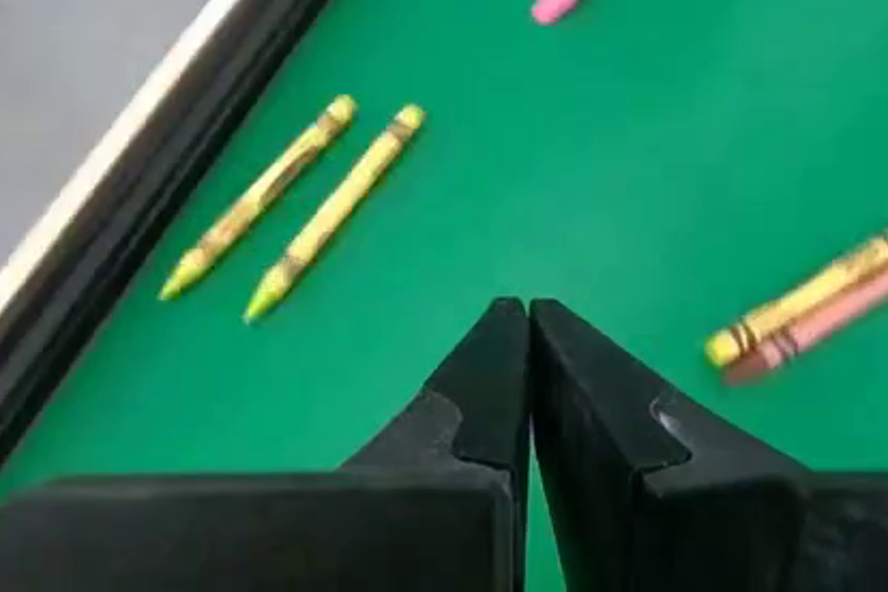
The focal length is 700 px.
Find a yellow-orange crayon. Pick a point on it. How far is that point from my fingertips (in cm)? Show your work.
Where the fingertips would meet: pixel (525, 333), depth ≈ 11.0 cm
Yellow-orange crayon: pixel (305, 149), depth ≈ 26.1 cm
Forward = object depth - fingertip depth = 26.1 - 11.0 = 15.1 cm
Right of the fingertips ≈ -6.8 cm
Down from the fingertips ≈ -4.3 cm
Straight-line distance = √(forward² + right² + down²) = √(15.1² + (-6.8)² + (-4.3)²) = 17.1 cm
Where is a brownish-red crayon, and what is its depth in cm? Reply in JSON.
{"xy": [848, 305], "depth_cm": 22.0}
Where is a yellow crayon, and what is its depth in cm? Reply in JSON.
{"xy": [886, 247], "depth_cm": 22.7}
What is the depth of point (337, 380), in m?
0.229
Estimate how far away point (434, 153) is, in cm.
26.2
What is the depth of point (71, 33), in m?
1.365
